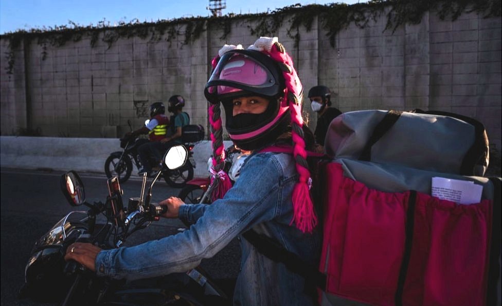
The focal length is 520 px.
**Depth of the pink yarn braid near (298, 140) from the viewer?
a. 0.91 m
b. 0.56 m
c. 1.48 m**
c. 1.48 m

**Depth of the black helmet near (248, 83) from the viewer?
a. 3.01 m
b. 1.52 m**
b. 1.52 m

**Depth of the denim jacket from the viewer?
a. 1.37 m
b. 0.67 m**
a. 1.37 m

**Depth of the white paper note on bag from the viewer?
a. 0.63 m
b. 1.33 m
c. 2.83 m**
b. 1.33 m

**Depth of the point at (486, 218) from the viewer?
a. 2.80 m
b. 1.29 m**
b. 1.29 m

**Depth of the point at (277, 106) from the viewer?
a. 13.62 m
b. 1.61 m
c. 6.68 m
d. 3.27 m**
b. 1.61 m

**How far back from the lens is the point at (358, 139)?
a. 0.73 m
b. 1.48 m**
b. 1.48 m

